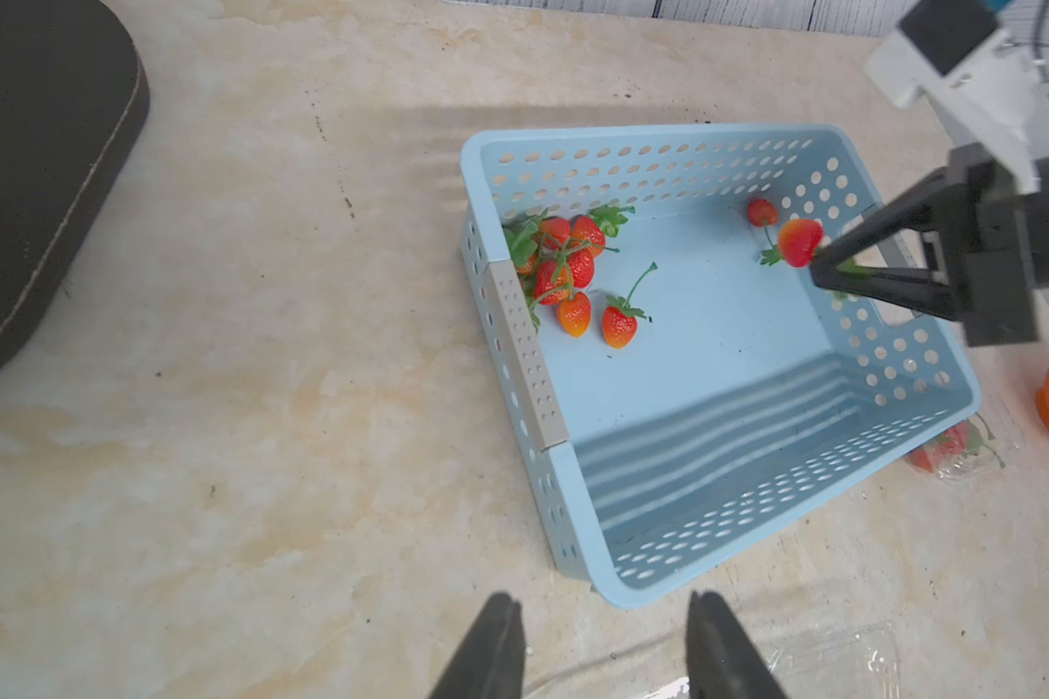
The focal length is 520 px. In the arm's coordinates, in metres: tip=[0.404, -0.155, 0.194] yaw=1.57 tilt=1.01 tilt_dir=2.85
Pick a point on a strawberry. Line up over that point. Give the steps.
Strawberry: at (622, 315)
Spot straight below the gripper: (429, 596)
Error right in the picture ≈ 0.092 m
Error up in the picture ≈ 0.141 m
Picture right, in the arm's axes = (cos(yaw), sin(yaw)) = (cos(1.57), sin(1.57)) = (0.001, 1.000)
Picture up, in the arm's axes = (-sin(yaw), cos(yaw)) = (-1.000, 0.001)
Move = error right × picture right + error up × picture up = 0.092 × (0.001, 1.000) + 0.141 × (-1.000, 0.001) = (-0.141, 0.092) m
New position = tip + move = (0.404, -0.155) + (-0.141, 0.092) = (0.263, -0.063) m
Distance to move = √((-0.141)² + 0.092²) = 0.168 m
Already lined up (within 0.02 m)? 0.168 ≥ 0.02, so no
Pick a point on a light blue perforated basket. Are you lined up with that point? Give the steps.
Light blue perforated basket: at (689, 437)
Spot straight below the gripper: (429, 596)
Error right in the picture ≈ 0.147 m
Error up in the picture ≈ 0.081 m
Picture right, in the arm's axes = (cos(yaw), sin(yaw)) = (cos(1.57), sin(1.57)) = (0.001, 1.000)
Picture up, in the arm's axes = (-sin(yaw), cos(yaw)) = (-1.000, 0.001)
Move = error right × picture right + error up × picture up = 0.147 × (0.001, 1.000) + 0.081 × (-1.000, 0.001) = (-0.081, 0.147) m
New position = tip + move = (0.404, -0.155) + (-0.081, 0.147) = (0.323, -0.008) m
Distance to move = √((-0.081)² + 0.147²) = 0.168 m
Lined up (within 0.02 m)? 0.168 ≥ 0.02, so no
